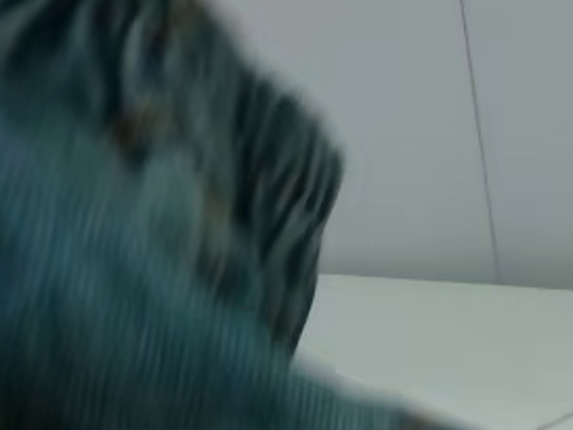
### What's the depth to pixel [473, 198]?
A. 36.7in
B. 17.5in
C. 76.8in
A.

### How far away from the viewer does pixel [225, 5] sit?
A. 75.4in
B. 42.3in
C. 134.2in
B.

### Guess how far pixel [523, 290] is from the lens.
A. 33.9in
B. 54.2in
A.

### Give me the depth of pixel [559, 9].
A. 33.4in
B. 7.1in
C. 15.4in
A.

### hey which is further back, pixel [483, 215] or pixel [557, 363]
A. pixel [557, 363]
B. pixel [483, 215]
B.

